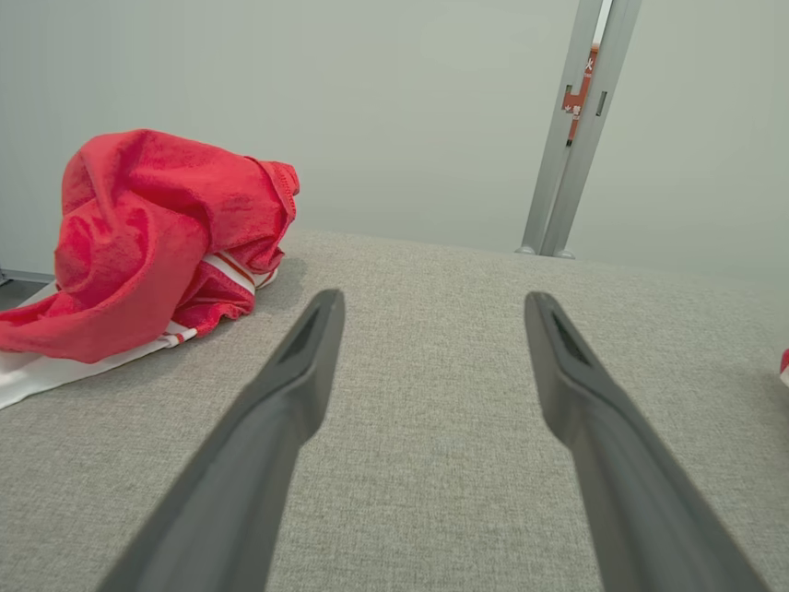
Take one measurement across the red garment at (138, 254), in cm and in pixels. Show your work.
Physical size ~ 13.3 cm
Opposite edges: (114, 353), (169, 134)
Size in the image = sqrt((169 - 114)**2 + (353 - 134)**2) = 226 px
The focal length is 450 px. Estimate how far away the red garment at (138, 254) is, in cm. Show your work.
Depth = focal length * physical size / size in the image = 450 * 13.3 / 226 = 26.5 cm
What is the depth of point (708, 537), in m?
0.054
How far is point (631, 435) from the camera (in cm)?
6.8
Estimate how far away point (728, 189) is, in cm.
70.6
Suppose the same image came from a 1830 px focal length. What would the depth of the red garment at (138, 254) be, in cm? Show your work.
Depth = focal length * physical size / size in the image = 1830 * 13.3 / 226 = 107.7 cm
